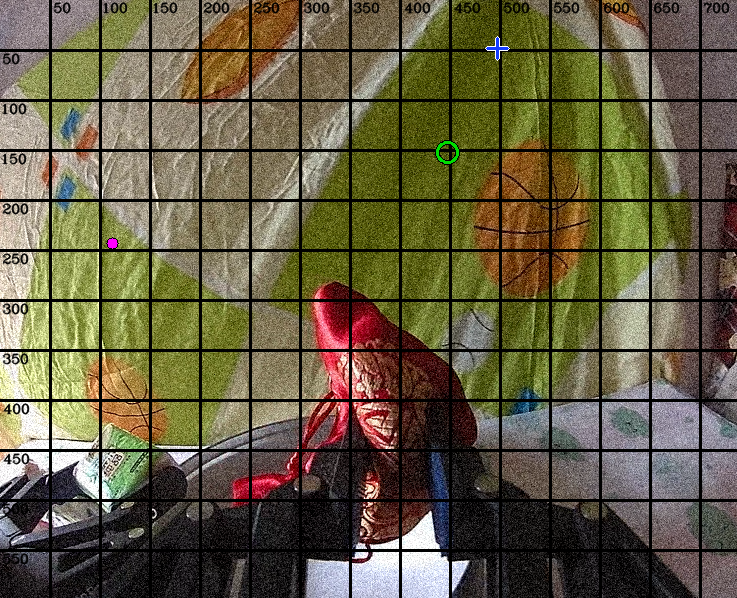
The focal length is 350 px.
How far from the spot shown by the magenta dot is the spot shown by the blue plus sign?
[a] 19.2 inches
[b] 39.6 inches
[a] 19.2 inches

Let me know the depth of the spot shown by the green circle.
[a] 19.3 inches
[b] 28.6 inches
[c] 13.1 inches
[c] 13.1 inches

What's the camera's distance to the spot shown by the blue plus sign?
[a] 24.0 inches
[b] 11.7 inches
[b] 11.7 inches

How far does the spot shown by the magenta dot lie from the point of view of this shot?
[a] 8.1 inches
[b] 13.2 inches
[b] 13.2 inches

